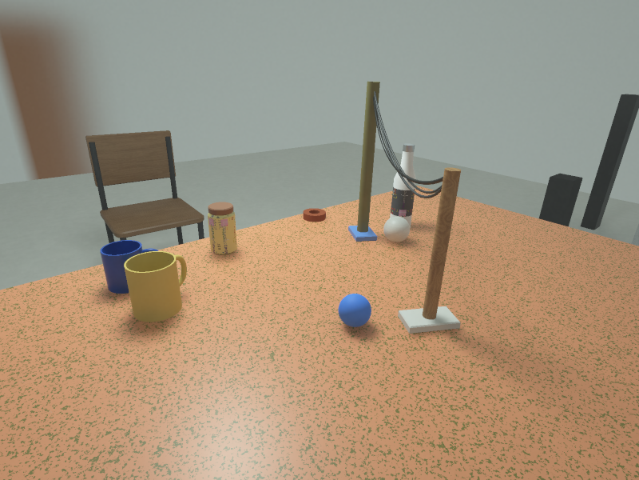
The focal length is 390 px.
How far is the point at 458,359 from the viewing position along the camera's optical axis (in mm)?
611

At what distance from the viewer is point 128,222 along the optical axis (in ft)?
6.460

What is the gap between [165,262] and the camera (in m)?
0.723

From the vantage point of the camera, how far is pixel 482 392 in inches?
21.64

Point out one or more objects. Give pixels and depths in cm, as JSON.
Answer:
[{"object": "jar", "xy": [222, 228], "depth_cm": 89.6}, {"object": "ball", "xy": [355, 310], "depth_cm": 65.1}, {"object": "mug", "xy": [155, 286], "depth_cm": 65.7}]

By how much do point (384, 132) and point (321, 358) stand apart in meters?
0.501

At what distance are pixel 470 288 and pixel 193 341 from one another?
1.800 feet

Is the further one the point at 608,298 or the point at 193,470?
the point at 608,298

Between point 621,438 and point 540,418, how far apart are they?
9.0cm

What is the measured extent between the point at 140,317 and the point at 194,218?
56.63 inches

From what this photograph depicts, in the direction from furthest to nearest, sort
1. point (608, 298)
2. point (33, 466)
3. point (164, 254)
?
point (608, 298)
point (164, 254)
point (33, 466)

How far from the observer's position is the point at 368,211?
1.022 metres

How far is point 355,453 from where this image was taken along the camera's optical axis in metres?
0.457

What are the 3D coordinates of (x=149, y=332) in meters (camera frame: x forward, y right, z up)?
(0.654, -0.282, -0.153)

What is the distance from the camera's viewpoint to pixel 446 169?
0.590 meters

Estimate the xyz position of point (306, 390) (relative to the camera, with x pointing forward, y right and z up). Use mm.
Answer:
(544, -18, -208)

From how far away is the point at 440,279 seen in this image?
652 mm

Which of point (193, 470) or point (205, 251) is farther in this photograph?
point (205, 251)
